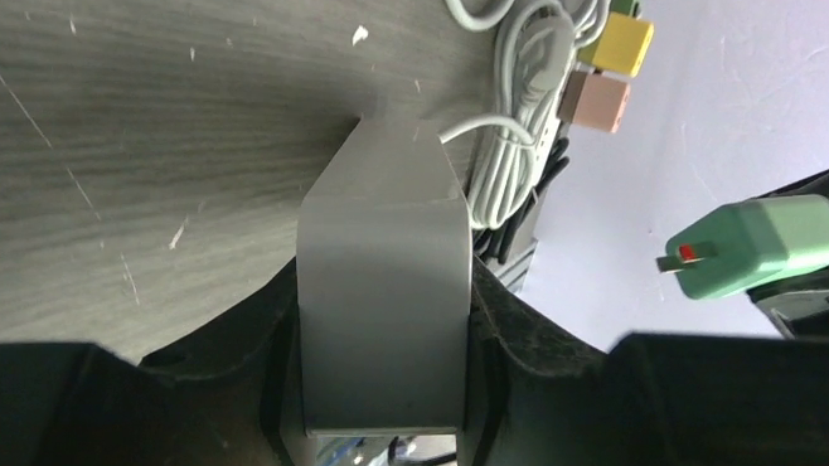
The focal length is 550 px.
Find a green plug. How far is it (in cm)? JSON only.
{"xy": [760, 242], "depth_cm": 18.6}
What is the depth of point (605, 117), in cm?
41.9
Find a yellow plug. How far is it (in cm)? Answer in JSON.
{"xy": [615, 53], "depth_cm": 41.2}
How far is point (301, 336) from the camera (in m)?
0.10
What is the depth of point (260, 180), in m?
0.20
